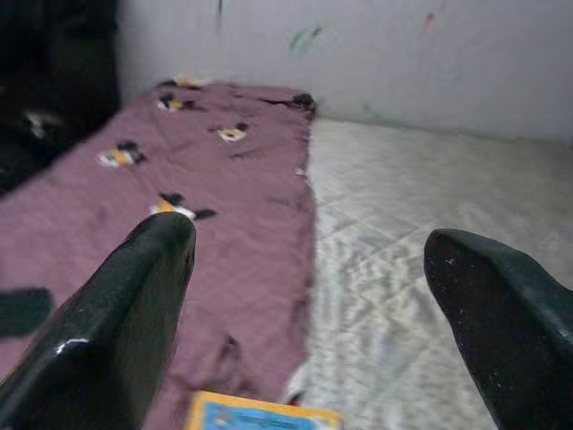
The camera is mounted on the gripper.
### How much distance separates the camera from the spot at pixel 517,197? Answer in m. A rough figure will do.
That's 1.00 metres.

### In this picture, how far from the camera is the spot at pixel 323,165? Answer in m. A rough figure will do.
Maybe 1.05 metres.

### How far away from the viewer does the spot at pixel 170,167 sit? Answer in m. A rough figure will do.
0.89 metres, roughly.

### I want to know how far the spot at pixel 269,399 is from the camera. Answer in m. A rough figure will do.
About 0.43 metres.

### From the camera, how far is the spot at pixel 218,301? Answer in m. A rough figure will do.
Somewhere near 0.54 metres.

### Check: the spot at pixel 353,318 nearer than 0.4 metres to camera? Yes or no?
No.

